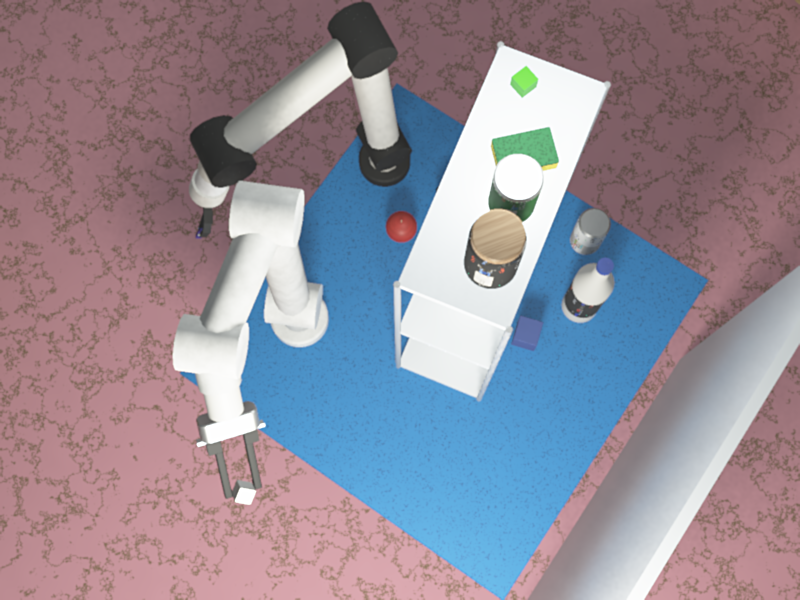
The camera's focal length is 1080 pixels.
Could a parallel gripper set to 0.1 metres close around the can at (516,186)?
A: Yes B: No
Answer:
A: Yes
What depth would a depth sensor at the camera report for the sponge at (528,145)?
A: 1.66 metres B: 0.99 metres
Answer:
A: 1.66 metres
